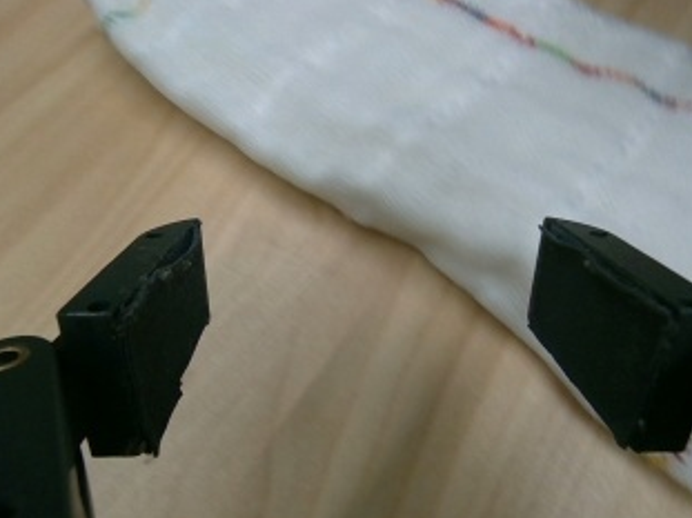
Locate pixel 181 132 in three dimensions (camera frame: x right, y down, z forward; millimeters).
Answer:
(-61, -47, 179)

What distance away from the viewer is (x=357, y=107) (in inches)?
6.57

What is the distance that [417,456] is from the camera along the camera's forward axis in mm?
126

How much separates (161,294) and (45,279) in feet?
0.329

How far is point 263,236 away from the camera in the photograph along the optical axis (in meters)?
0.157

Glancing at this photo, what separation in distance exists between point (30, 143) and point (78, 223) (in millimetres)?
46

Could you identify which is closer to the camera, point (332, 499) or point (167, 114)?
point (332, 499)

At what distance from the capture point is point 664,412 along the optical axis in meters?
0.074

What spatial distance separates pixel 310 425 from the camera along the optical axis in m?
0.131

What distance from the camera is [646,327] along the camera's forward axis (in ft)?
0.239

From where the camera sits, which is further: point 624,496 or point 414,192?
point 414,192

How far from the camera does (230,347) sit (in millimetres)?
142

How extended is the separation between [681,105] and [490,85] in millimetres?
66

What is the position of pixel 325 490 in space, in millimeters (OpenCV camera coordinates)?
(-5, 60, 124)

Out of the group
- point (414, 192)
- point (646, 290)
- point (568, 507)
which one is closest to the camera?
point (646, 290)

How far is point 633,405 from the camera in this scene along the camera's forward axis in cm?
7.6

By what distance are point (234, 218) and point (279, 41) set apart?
0.243ft
